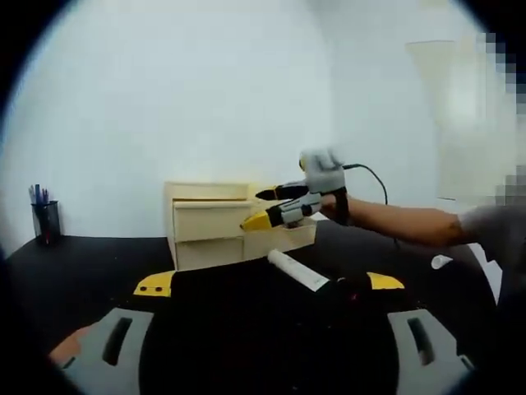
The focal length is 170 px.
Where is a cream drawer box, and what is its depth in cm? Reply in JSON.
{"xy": [205, 214], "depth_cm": 25.5}
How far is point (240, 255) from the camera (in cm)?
31.4
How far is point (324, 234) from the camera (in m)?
0.54
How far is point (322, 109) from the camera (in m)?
0.74
